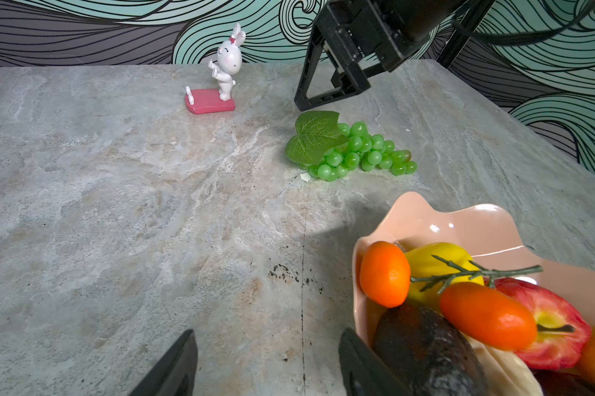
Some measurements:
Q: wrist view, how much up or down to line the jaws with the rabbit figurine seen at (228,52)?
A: Up by 5.0 inches
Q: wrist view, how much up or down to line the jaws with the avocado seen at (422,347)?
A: Down by 1.4 inches
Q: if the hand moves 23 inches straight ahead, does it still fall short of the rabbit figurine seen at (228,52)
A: No
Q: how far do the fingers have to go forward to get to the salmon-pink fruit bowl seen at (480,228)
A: 5.5 inches
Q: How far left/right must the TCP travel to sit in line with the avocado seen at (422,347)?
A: Right by 3.5 inches
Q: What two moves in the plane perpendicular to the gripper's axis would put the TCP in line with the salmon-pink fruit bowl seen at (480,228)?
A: Right by 8.9 inches and down by 1.4 inches
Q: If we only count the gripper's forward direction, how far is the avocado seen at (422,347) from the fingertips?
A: 0.7 inches
